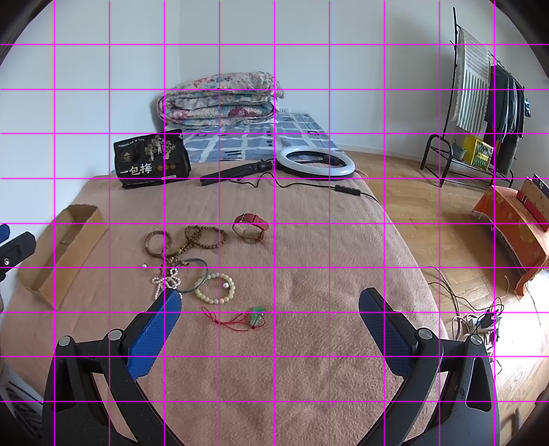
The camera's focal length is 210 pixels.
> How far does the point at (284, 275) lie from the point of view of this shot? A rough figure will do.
324 mm
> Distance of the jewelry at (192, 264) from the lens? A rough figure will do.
339 mm
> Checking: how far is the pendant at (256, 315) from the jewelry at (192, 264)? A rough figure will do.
143 mm
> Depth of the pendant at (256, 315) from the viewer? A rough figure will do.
272 mm
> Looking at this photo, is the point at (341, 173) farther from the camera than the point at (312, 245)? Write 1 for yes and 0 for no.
1
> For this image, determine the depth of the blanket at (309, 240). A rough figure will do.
383 mm
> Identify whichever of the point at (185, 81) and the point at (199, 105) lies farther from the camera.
The point at (185, 81)
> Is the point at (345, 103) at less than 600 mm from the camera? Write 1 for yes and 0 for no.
0
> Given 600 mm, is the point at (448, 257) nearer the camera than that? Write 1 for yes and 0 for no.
0
